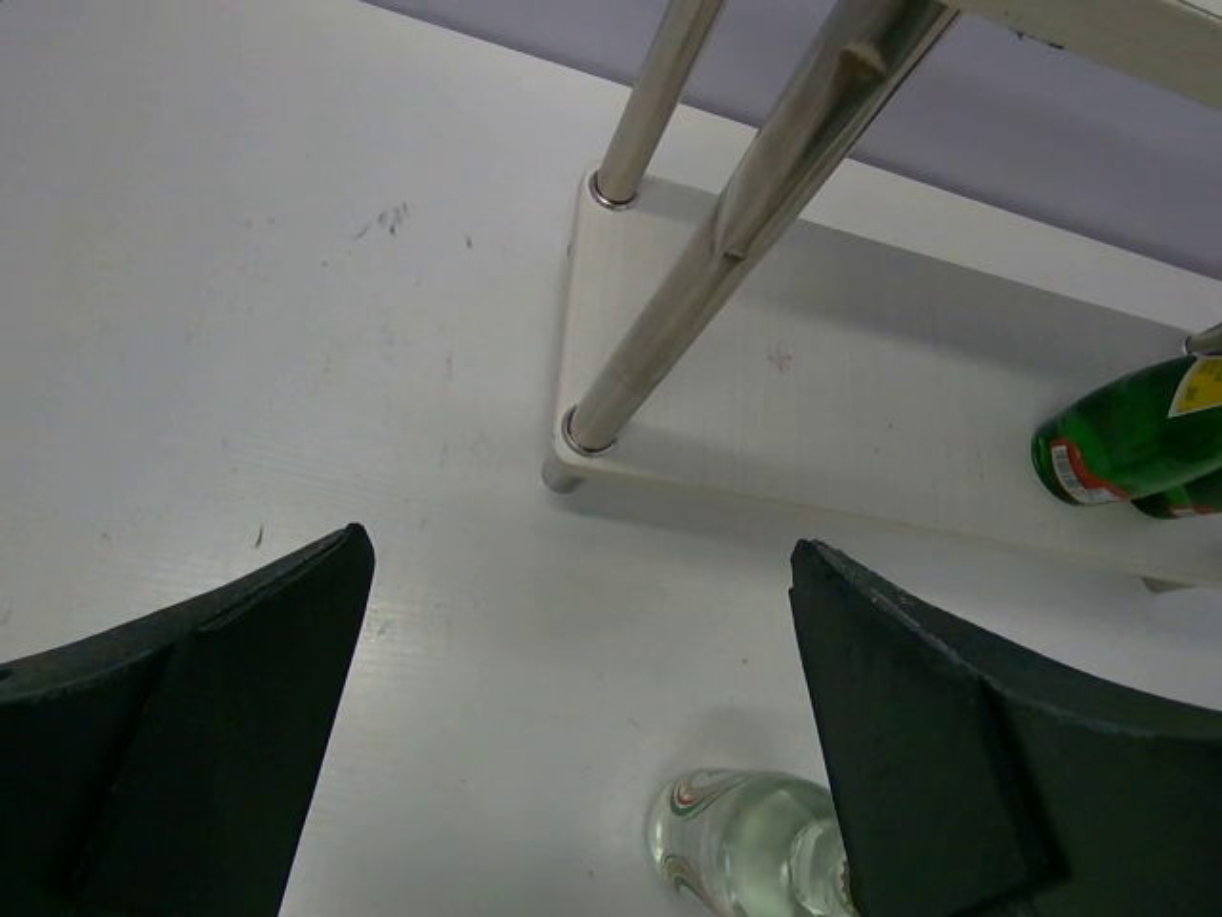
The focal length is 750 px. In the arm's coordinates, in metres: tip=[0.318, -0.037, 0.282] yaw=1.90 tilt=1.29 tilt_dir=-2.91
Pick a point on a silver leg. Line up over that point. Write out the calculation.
Silver leg: pixel (871, 42)
Spot straight below the gripper: (442, 688)
Offset right in the image ≈ 0.052 m
Offset up in the image ≈ 0.109 m
Image right, in the arm's axes = (cos(yaw), sin(yaw)) = (cos(1.90), sin(1.90)) = (-0.323, 0.946)
Image up, in the arm's axes = (-sin(yaw), cos(yaw)) = (-0.946, -0.323)
Move = offset right × image right + offset up × image up = 0.052 × (-0.323, 0.946) + 0.109 × (-0.946, -0.323) = (-0.120, 0.014) m
New position = tip + move = (0.318, -0.037) + (-0.120, 0.014) = (0.198, -0.023) m
Distance to move = √((-0.120)² + 0.014²) = 0.121 m
Lined up already (within 0.02 m)? 0.121 ≥ 0.02, so no
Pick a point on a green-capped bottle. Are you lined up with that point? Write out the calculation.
Green-capped bottle: pixel (1142, 434)
Spot straight below the gripper: (442, 688)
Offset right in the image ≈ 0.352 m
Offset up in the image ≈ 0.133 m
Image right, in the arm's axes = (cos(yaw), sin(yaw)) = (cos(1.90), sin(1.90)) = (-0.323, 0.946)
Image up, in the arm's axes = (-sin(yaw), cos(yaw)) = (-0.946, -0.323)
Move = offset right × image right + offset up × image up = 0.352 × (-0.323, 0.946) + 0.133 × (-0.946, -0.323) = (-0.240, 0.290) m
New position = tip + move = (0.318, -0.037) + (-0.240, 0.290) = (0.078, 0.253) m
Distance to move = √((-0.240)² + 0.290²) = 0.376 m
Lined up (within 0.02 m)? 0.376 ≥ 0.02, so no
